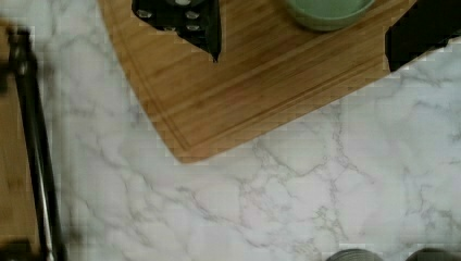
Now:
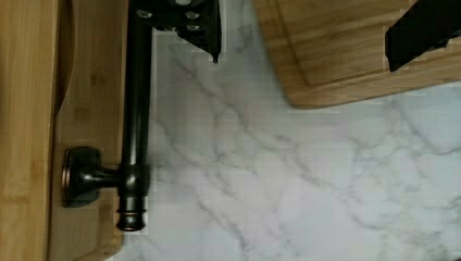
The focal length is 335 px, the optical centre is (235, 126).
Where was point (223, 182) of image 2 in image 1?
[142, 236]
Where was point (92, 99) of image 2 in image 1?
[12, 199]
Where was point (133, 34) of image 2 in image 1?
[30, 144]
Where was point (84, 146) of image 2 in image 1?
[12, 239]
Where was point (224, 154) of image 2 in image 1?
[138, 213]
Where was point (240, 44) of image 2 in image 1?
[133, 119]
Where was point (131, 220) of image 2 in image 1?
out of view
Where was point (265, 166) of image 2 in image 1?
[173, 215]
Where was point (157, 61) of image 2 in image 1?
[68, 147]
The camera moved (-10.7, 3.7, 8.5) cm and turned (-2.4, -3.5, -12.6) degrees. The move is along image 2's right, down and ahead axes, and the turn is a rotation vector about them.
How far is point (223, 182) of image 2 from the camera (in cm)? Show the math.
Same point in image 1: (142, 236)
Lens distortion: small
Without the rotation = (142, 236) rotated by (2.4, 3.5, 12.6) degrees = (145, 199)
Disparity in x = 145 - 223 = -78 px
Pixels from centre = 145 - 235 = -90 px
Depth = (focal length * move right - pixels from centre * move ahead) / disparity = (335 * (-10.7) - (-90) * 8.5) / (-78) = (-3584.5 - (-765)) / (-78) = -2819.5 / (-78) = 36.1 cm
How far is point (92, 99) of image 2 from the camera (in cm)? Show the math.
Same point in image 1: (12, 199)
Lens distortion: small
Without the rotation = (12, 199) rotated by (2.4, 3.5, 12.6) degrees = (33, 136)
Disparity in x = 33 - 92 = -59 px
Pixels from centre = 33 - 235 = -202 px
Depth = (focal length * move right - pixels from centre * move ahead) / disparity = (335 * (-10.7) - (-202) * 8.5) / (-59) = (-3584.5 - (-1717)) / (-59) = -1867.5 / (-59) = 31.7 cm
